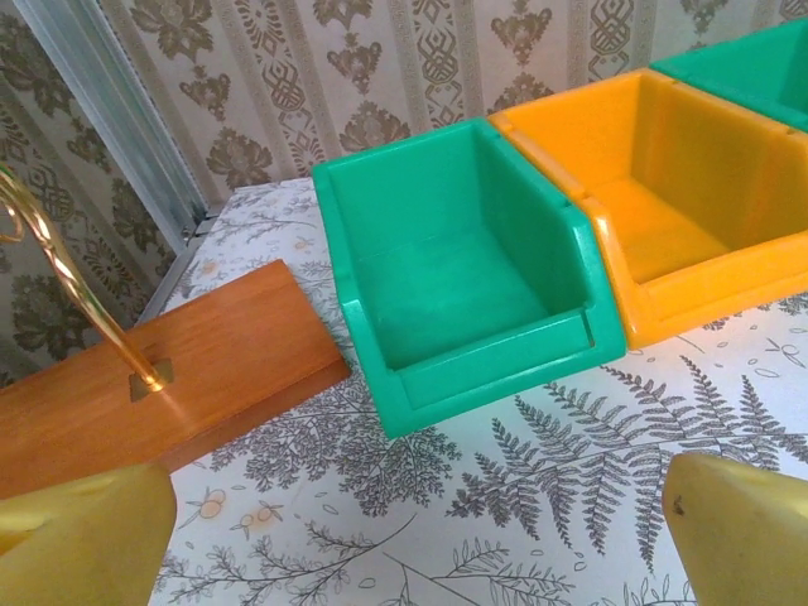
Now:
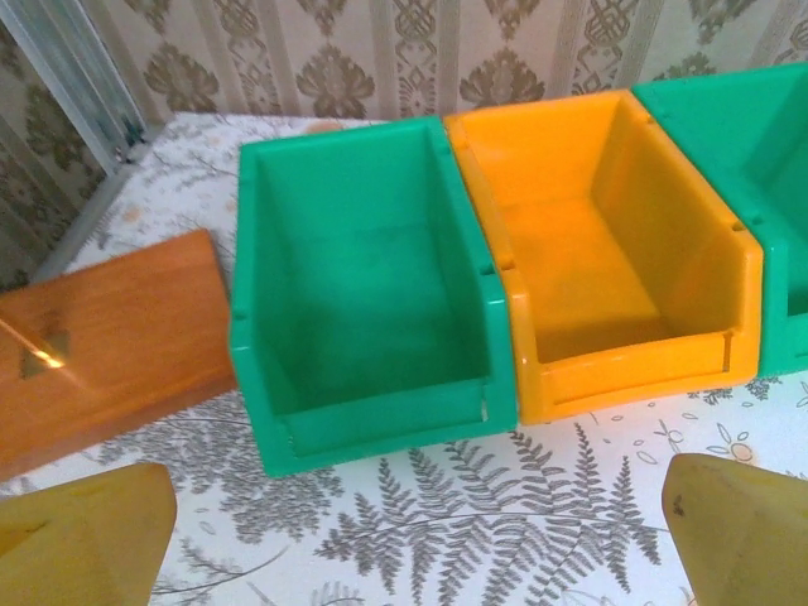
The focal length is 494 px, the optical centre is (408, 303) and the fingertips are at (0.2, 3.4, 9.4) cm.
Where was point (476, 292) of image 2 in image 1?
[558, 226]
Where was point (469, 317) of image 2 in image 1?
[552, 266]
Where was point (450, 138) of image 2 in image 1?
[497, 127]
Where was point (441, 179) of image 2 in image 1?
[498, 157]
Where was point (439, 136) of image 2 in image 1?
[488, 128]
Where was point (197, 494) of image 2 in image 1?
[314, 480]
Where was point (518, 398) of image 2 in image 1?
[621, 320]
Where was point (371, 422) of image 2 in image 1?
[482, 364]
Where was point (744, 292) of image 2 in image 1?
out of view
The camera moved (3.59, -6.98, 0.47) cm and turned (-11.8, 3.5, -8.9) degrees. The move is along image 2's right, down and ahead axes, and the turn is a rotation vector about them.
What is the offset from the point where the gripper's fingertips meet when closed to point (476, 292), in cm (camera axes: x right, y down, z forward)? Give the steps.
Match in image 1: (558, 226)
Lens distortion: small
Without the rotation = (558, 226) rotated by (11.8, -3.5, 8.9) degrees = (551, 143)
Shift in y = 143 - 292 = -149 px
Pixels from centre = 143 - 303 = -160 px
Depth = (focal length × move down - pixels from centre × move ahead) / shift = (494 × (-6.98) - (-160) × 0.47) / (-149) = (-3448.12 - (-75.2)) / (-149) = -3372.92 / (-149) = 22.6 cm
Right of the camera = (x - centre x) × depth / focal length = (476 - 408) × 22.6 / 494 = 3.1 cm
Down from the camera = (y - centre y) × depth / focal length = (292 - 303) × 22.6 / 494 = -0.5 cm
Offset = (right, down, depth) - fingertips = (3.1, -0.5, 22.6) - (0.2, 3.4, 9.4) = (2.9, -3.9, 13.2) cm
Between the fingers? no
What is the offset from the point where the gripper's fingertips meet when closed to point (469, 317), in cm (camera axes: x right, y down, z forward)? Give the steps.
Match in image 1: (552, 266)
Lens distortion: small
Without the rotation = (552, 266) rotated by (11.8, -3.5, 8.9) degrees = (536, 184)
Shift in y = 184 - 317 = -133 px
Pixels from centre = 184 - 303 = -119 px
Depth = (focal length × move down - pixels from centre × move ahead) / shift = (494 × (-6.98) - (-119) × 0.47) / (-133) = (-3448.12 - (-55.93)) / (-133) = -3392.19 / (-133) = 25.5 cm
Right of the camera = (x - centre x) × depth / focal length = (469 - 408) × 25.5 / 494 = 3.1 cm
Down from the camera = (y - centre y) × depth / focal length = (317 - 303) × 25.5 / 494 = 0.7 cm
Offset = (right, down, depth) - fingertips = (3.1, 0.7, 25.5) - (0.2, 3.4, 9.4) = (2.9, -2.7, 16.1) cm
Between the fingers? no
